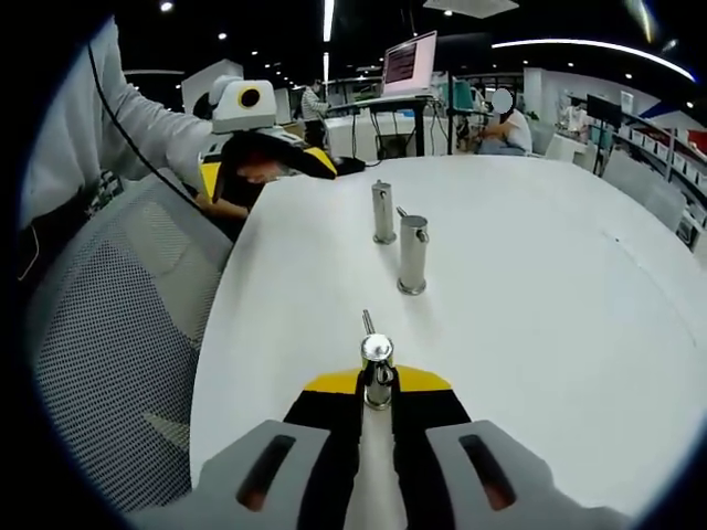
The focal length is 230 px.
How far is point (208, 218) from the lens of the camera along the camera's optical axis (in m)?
0.27

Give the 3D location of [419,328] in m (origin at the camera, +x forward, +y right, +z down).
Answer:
(0.167, 0.038, 0.047)

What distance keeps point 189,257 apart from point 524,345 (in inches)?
13.99

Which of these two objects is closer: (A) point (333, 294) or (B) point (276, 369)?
(B) point (276, 369)

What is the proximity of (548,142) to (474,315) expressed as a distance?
248.9cm

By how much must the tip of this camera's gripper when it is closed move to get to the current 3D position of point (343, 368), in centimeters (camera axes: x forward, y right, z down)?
(2.1, -2.1, 0.8)

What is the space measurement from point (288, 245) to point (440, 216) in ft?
0.65

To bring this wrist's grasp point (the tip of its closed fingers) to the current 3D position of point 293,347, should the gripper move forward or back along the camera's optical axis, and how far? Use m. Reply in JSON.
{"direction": "forward", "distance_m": 0.037}

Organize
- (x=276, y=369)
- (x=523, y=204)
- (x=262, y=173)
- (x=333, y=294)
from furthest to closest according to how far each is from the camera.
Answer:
(x=523, y=204), (x=262, y=173), (x=333, y=294), (x=276, y=369)

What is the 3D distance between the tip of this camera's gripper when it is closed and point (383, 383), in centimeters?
2.2

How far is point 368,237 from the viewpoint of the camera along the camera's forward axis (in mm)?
271

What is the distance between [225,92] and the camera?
0.539ft

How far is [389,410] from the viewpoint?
0.396 feet

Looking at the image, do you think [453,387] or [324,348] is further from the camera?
[324,348]

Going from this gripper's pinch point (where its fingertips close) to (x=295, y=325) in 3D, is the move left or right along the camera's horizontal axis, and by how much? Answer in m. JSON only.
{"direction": "left", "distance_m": 0.063}

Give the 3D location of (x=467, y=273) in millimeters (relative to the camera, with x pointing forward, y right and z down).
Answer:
(208, 94, 7)

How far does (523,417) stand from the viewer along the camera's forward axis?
0.10m

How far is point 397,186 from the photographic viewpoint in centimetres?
40.0

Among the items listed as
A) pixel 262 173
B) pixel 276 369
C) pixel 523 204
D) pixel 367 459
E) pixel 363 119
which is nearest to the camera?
pixel 367 459

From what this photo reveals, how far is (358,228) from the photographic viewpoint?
29.1 cm

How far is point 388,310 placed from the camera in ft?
0.60

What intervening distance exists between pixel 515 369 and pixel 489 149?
2.12 meters

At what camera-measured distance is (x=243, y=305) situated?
0.658 ft

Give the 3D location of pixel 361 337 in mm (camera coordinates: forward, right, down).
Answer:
(166, -5, 53)

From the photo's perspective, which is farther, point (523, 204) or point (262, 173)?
point (523, 204)

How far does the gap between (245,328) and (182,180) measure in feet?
0.86

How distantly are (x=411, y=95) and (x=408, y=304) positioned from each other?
0.65 metres
